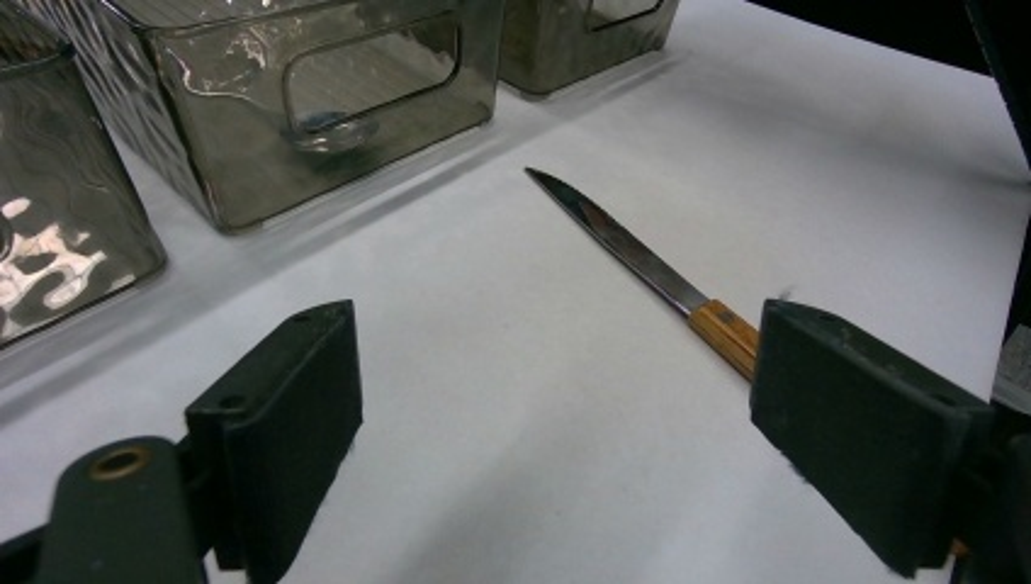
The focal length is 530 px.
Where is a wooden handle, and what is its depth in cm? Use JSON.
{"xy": [720, 327], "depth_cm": 18.4}
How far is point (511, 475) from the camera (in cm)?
14.7
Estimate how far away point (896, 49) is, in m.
0.463
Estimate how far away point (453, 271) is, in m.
0.199
